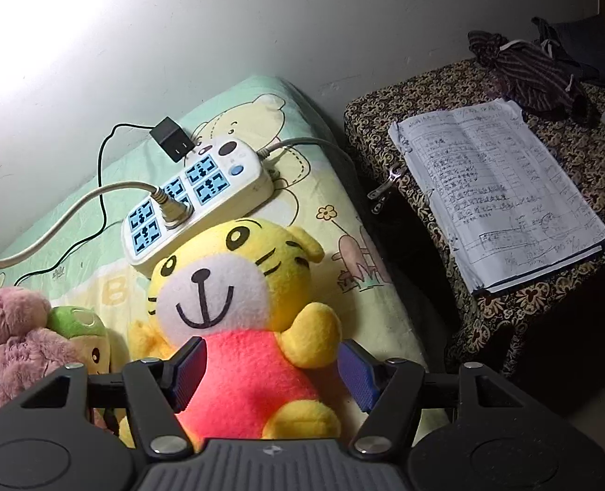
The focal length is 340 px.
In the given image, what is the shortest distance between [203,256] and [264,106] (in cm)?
29.1

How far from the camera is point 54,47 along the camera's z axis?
1.156 feet

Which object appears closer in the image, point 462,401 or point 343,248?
point 462,401

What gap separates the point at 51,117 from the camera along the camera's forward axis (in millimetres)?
425

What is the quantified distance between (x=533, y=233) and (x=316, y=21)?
42.9 centimetres

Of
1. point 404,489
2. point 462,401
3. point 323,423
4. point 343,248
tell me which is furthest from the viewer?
point 343,248

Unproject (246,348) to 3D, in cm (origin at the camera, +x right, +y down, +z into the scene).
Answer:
(-2.8, 5.3, 17.2)

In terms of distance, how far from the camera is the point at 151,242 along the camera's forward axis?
30.3cm

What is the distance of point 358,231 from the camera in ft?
0.923

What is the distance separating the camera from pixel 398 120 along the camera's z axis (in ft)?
1.713

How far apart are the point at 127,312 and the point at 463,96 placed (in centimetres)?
58.5

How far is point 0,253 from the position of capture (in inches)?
21.52

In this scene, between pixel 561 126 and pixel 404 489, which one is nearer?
pixel 404 489

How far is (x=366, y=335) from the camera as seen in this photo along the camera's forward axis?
0.737 feet

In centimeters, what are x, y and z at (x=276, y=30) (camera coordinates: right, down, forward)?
(-3.3, -33.0, 46.1)

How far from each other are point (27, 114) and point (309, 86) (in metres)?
0.475

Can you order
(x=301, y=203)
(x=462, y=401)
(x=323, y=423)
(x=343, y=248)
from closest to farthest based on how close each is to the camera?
(x=462, y=401) → (x=323, y=423) → (x=343, y=248) → (x=301, y=203)

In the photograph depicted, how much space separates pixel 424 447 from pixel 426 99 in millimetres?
591

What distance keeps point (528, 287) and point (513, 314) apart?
0.037m

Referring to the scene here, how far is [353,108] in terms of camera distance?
1.888ft

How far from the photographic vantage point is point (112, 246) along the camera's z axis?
37.9 cm

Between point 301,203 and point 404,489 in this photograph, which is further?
point 301,203

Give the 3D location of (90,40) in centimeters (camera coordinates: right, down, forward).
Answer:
(-29.7, -30.2, 37.2)
